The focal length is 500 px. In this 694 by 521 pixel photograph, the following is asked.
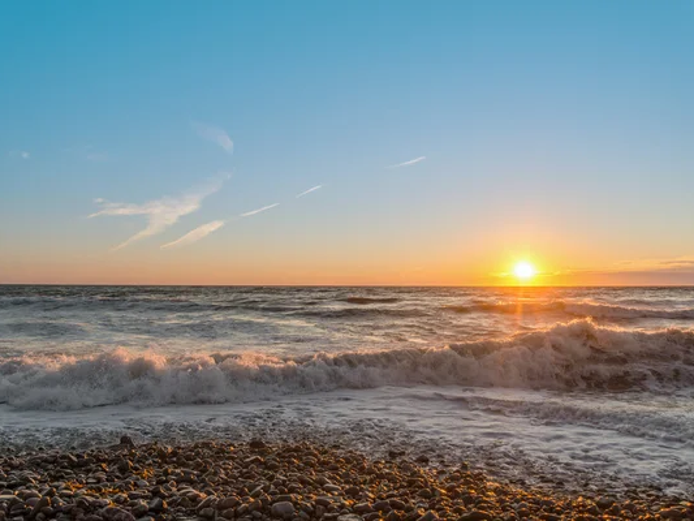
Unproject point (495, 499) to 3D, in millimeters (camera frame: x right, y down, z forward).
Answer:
(1455, 2347, 4902)

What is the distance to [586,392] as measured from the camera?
1109 cm

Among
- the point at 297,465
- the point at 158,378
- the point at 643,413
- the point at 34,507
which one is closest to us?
the point at 34,507

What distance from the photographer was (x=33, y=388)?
953cm

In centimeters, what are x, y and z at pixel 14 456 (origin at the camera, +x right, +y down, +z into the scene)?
(-412, 244, 616)

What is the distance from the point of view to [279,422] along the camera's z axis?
8144 mm

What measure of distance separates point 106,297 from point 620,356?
37674mm

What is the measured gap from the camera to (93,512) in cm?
424

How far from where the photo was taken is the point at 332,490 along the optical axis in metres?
4.98

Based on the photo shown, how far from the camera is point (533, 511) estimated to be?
4.64 metres

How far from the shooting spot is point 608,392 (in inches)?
436

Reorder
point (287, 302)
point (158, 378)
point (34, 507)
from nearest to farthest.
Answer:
point (34, 507)
point (158, 378)
point (287, 302)

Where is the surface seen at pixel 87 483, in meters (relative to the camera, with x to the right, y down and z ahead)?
(-2.66, 2.30, 5.09)

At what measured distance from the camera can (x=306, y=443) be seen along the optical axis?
22.6 feet

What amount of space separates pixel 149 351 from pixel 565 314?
23170 mm

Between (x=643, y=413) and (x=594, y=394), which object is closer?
(x=643, y=413)

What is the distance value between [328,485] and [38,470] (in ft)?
10.8

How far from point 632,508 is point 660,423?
385 cm

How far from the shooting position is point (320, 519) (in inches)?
168

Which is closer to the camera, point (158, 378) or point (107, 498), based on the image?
point (107, 498)

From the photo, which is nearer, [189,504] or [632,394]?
[189,504]

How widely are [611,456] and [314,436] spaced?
395 centimetres

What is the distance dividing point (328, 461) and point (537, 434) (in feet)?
10.8
